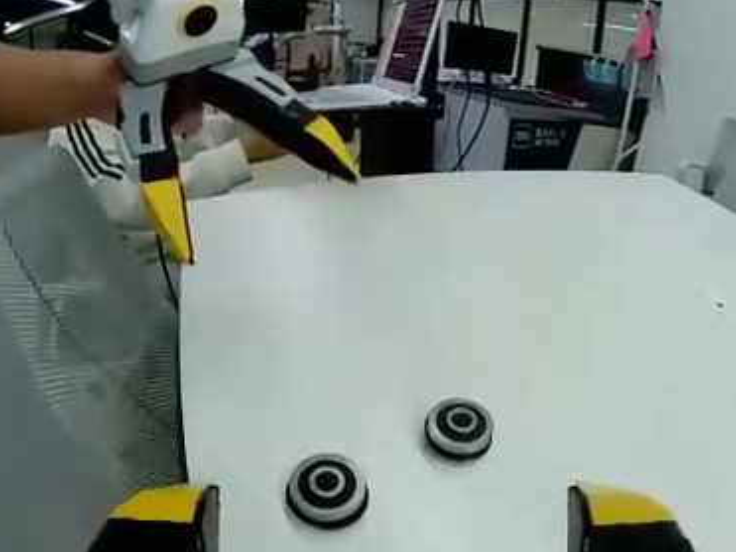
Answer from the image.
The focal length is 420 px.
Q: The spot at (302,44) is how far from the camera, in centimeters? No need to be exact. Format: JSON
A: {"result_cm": 412}
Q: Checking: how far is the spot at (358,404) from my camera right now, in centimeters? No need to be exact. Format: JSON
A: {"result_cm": 28}
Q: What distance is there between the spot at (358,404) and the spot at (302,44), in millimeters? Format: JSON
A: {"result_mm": 4721}
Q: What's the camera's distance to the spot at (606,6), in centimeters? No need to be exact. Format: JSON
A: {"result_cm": 264}
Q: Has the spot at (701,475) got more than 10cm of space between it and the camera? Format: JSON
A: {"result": true}
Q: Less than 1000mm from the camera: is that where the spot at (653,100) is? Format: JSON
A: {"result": false}
